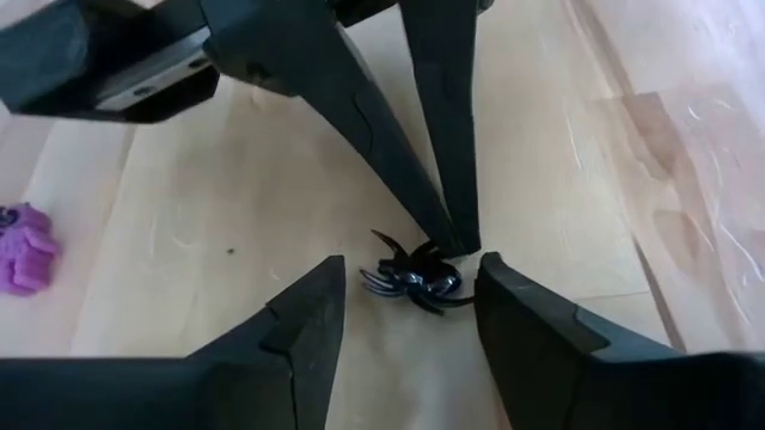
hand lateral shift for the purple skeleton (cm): 13.3 to the left
